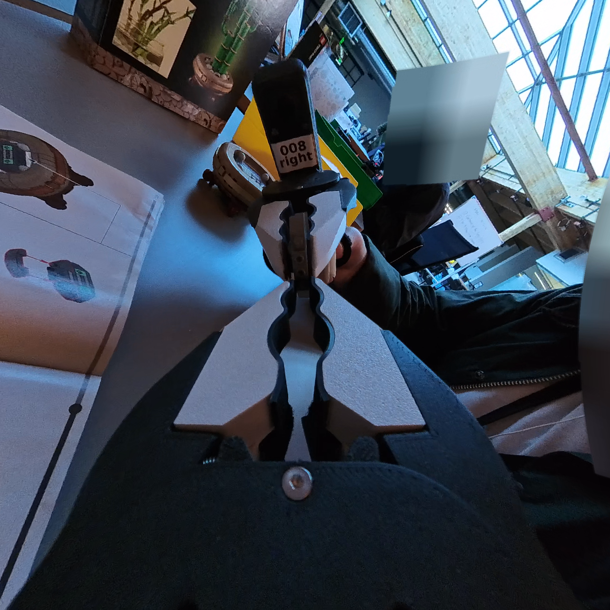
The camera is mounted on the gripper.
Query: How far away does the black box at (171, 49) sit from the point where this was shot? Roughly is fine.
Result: 13 inches
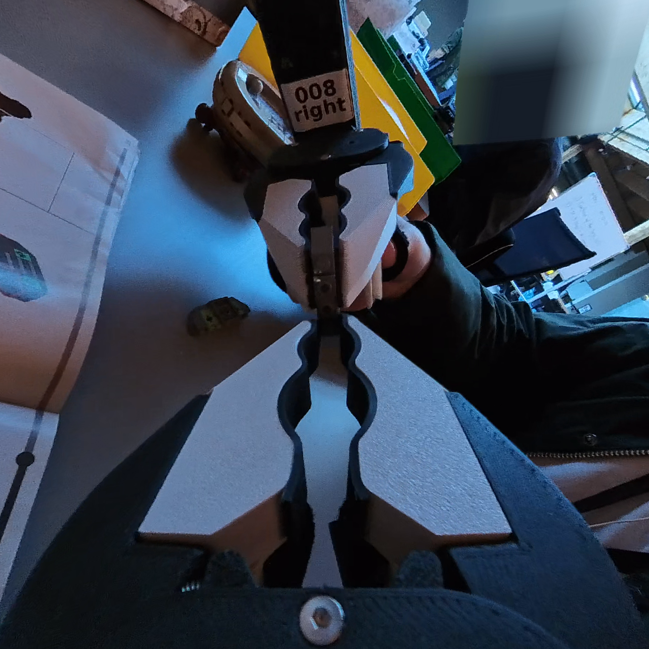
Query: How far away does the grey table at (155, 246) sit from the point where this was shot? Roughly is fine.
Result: 9 inches
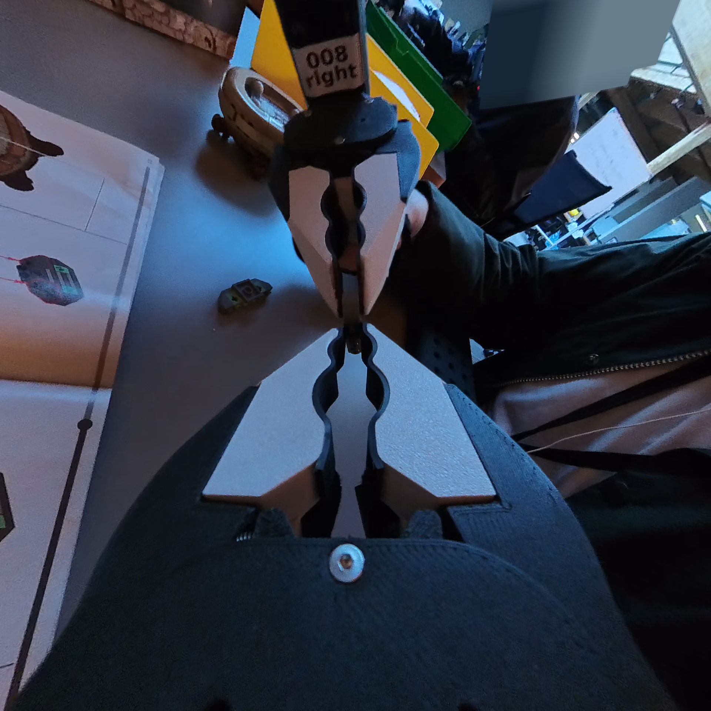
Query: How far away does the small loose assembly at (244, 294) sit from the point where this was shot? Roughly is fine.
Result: 8 inches
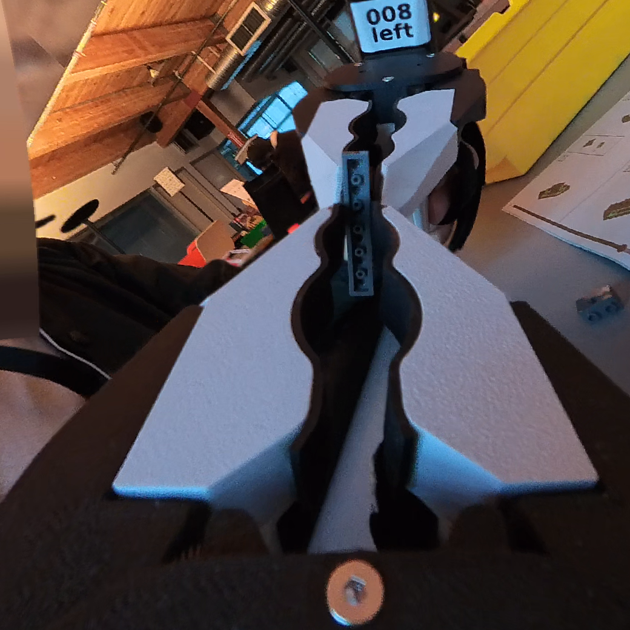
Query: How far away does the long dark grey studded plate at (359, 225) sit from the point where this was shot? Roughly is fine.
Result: 6 inches
